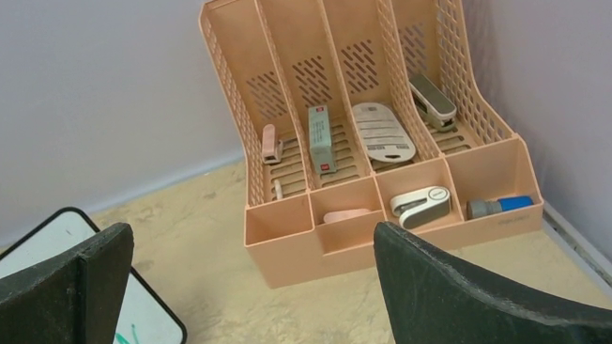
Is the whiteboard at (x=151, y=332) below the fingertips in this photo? yes
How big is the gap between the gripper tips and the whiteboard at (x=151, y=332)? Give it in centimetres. 36.5 cm
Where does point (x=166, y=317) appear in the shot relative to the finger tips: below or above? below
